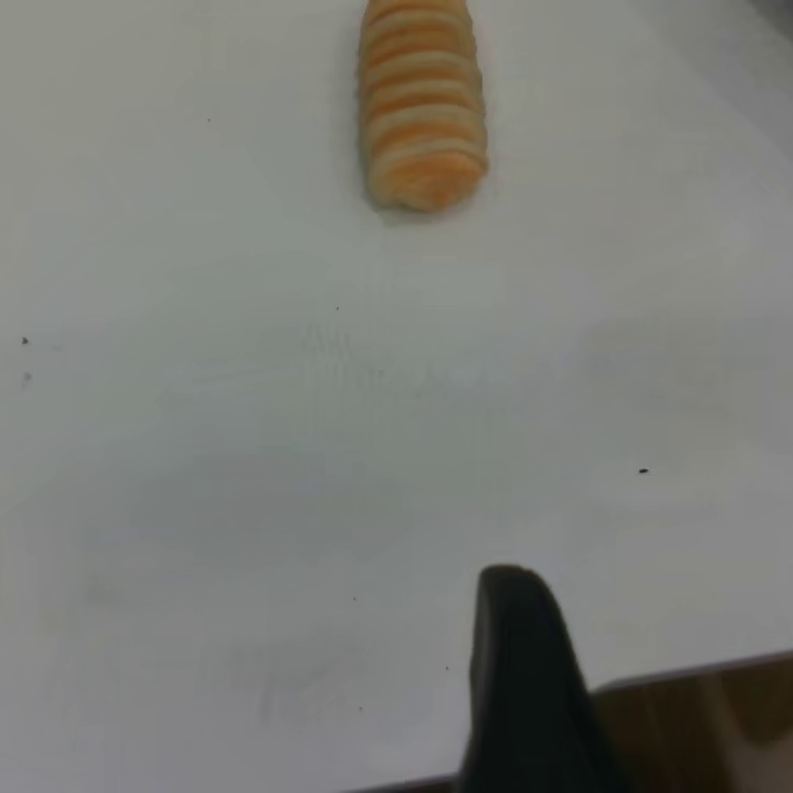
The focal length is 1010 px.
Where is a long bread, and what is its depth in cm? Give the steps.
Pixel: (423, 103)
Opposite edges: (359, 107), (485, 104)
Apparent size = sqrt((485 - 359)**2 + (107 - 104)**2) = 126 px
True size ~ 6.5 cm
Distance from the camera = focal length * true size / apparent size = 1010 * 6.5 / 126 = 52.1 cm
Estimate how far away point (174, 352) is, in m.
0.498
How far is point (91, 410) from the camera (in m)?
0.484
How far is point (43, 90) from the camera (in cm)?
57.6
